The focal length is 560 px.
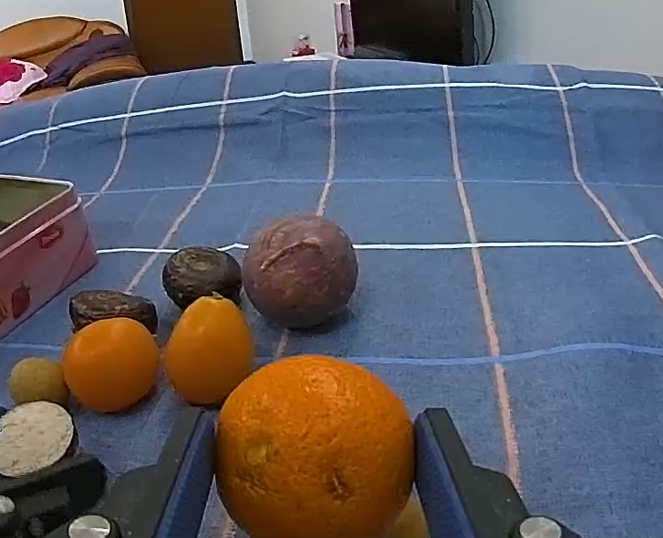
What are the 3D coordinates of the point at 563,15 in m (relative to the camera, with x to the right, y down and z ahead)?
(0.627, -0.680, 1.304)

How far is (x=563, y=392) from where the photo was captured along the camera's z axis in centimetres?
19.5

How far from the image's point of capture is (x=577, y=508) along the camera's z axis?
152 millimetres

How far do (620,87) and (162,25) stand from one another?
423.8 centimetres

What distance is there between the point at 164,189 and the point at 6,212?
119 mm

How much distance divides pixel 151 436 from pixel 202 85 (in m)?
0.341

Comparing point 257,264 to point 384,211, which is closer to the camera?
point 257,264

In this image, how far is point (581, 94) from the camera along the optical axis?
0.385m

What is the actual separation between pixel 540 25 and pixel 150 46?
3408mm

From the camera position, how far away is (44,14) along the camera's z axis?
348.2 centimetres

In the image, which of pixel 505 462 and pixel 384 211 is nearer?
pixel 505 462

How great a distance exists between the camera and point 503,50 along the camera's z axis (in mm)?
1588

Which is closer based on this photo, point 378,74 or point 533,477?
point 533,477

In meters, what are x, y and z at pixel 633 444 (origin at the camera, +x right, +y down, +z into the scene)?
(0.106, 0.061, 0.169)

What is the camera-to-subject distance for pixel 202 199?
0.372 m

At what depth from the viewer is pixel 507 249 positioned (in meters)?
0.289

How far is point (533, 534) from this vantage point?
2.84 inches

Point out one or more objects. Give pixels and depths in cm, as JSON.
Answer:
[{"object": "sofa", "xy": [48, 51], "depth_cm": 324.0}, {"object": "big orange", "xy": [315, 457], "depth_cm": 10.4}, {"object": "television", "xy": [409, 1], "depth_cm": 171.2}]
